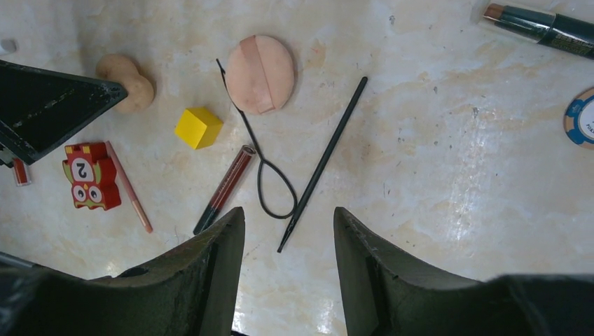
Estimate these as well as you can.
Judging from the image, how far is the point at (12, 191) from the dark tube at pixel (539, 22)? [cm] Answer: About 55.9 cm.
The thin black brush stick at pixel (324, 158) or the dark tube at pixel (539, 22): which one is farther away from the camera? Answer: The thin black brush stick.
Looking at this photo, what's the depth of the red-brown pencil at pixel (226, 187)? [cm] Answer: About 26.9 cm.
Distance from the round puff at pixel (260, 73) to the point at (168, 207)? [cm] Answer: About 17.1 cm.
